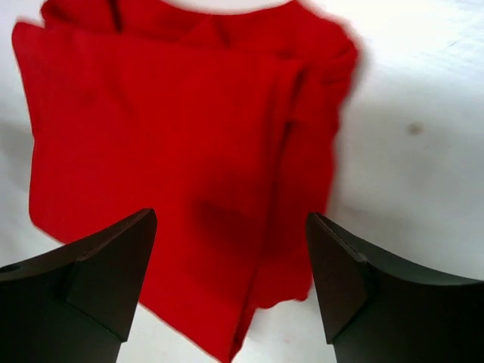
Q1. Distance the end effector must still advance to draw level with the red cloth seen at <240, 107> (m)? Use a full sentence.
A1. Along where the gripper points, the separation between its tips and the red cloth seen at <240, 107> is 0.056 meters.

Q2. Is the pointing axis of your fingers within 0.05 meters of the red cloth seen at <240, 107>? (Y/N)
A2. Y

